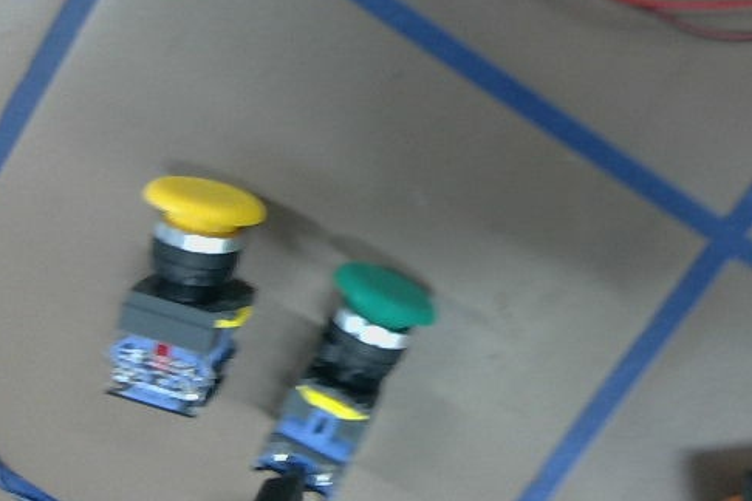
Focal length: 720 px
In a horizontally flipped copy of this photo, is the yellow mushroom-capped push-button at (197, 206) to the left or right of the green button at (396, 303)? Right
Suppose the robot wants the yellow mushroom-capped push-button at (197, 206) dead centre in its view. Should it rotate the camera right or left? Left
